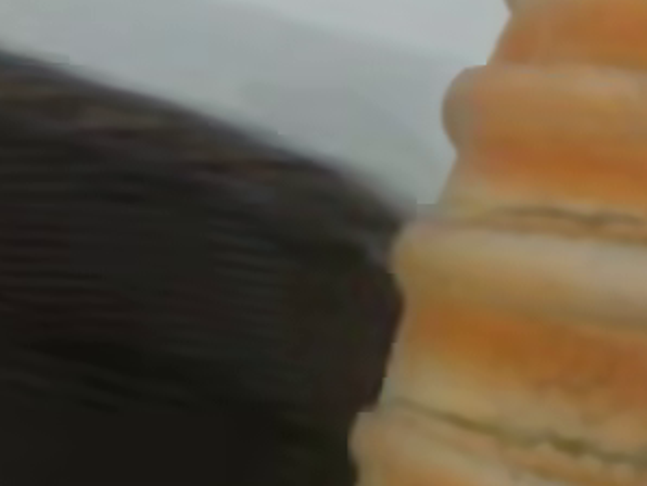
spatial distance the bread seen at (600,330) to pixel (424,456) - 0.9 in
depth reading for the bread seen at (600,330) - 5.4 in
pixel (387,98) range from camera - 13.8 in
